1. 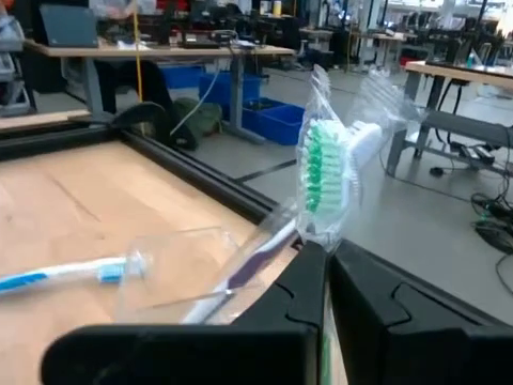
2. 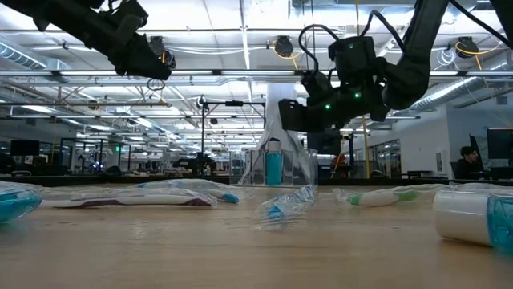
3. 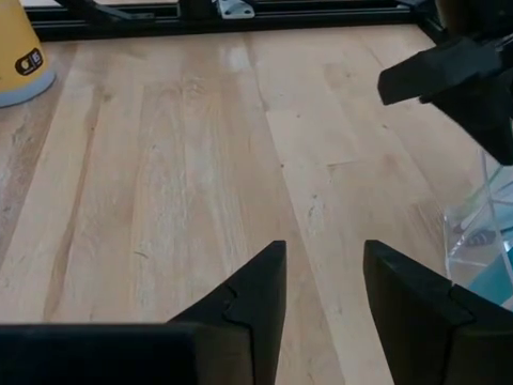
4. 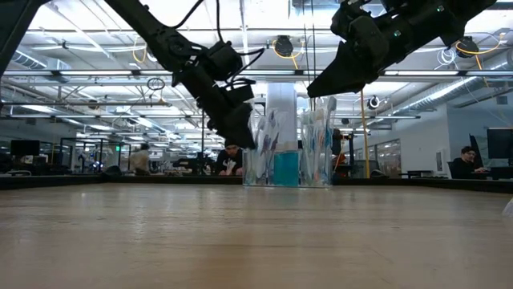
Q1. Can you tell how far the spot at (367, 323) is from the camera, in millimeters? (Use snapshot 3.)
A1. 245

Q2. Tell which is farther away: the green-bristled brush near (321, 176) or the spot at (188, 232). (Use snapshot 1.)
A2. spot at (188, 232)

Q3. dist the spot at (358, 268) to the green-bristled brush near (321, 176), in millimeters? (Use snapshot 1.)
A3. 40

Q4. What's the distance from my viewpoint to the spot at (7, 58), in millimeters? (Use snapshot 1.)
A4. 1708

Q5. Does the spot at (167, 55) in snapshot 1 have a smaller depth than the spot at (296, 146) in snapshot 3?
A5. nope

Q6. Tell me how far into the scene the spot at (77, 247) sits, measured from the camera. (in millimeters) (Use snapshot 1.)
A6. 319

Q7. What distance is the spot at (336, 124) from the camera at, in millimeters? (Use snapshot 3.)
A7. 395

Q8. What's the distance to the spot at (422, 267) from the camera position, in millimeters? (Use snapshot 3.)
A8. 80

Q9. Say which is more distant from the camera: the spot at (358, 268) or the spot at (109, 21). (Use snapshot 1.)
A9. spot at (109, 21)

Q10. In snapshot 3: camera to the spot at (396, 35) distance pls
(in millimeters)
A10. 544

